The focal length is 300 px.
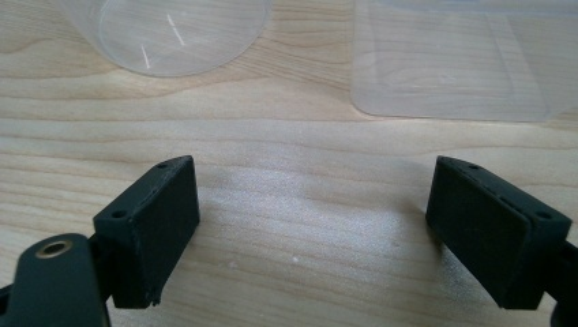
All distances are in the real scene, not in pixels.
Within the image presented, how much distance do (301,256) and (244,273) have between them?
0.019 metres

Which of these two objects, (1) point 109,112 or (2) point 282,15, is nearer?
(1) point 109,112

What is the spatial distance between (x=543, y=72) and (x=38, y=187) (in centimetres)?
21.5

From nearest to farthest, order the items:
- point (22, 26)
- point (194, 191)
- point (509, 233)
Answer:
point (509, 233)
point (194, 191)
point (22, 26)

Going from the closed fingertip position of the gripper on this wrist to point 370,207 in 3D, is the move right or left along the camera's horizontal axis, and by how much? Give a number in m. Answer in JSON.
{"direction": "right", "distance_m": 0.020}

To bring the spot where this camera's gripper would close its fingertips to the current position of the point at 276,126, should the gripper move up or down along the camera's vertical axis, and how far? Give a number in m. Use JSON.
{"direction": "up", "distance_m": 0.022}

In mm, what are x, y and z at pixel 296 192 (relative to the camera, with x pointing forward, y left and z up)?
(107, -3, -11)

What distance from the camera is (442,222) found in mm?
85

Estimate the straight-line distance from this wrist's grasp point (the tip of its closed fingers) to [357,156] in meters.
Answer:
0.020

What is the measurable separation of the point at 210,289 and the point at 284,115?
7.0 cm

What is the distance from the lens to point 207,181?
10.9cm

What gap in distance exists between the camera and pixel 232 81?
0.131 metres

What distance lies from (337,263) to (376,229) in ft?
0.060

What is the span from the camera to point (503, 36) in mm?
144

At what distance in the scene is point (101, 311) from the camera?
1.71 inches

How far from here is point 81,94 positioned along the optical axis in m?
0.127

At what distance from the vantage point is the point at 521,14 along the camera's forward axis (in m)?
0.152

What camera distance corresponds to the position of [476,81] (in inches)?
5.18

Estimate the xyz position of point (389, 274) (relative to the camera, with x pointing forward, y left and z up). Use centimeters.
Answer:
(9.5, -3.2, -3.6)

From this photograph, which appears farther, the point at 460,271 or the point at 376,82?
the point at 376,82

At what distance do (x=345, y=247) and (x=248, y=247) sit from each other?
32mm

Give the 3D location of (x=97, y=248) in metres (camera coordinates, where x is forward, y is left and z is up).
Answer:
(0.061, 0.039, -0.018)

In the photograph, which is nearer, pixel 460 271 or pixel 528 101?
pixel 460 271

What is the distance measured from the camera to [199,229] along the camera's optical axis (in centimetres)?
10.1

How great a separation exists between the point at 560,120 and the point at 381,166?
0.081 metres

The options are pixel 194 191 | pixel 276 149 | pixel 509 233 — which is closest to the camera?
pixel 509 233

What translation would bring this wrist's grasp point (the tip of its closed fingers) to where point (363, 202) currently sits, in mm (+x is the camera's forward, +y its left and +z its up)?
(-7, -18, -7)
